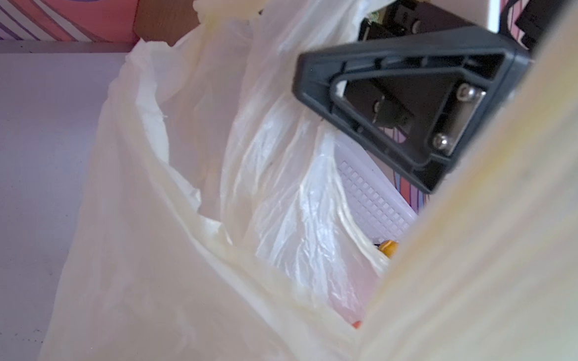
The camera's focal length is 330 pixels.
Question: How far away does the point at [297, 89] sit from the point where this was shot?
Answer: 12.7 cm.

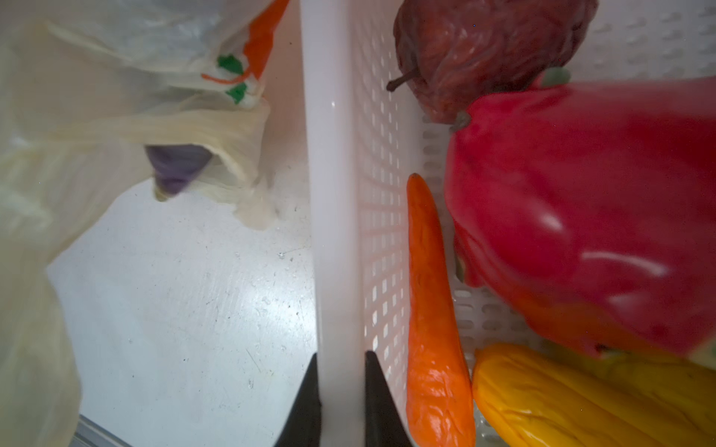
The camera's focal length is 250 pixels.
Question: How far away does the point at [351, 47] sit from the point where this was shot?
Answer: 6.4 cm.

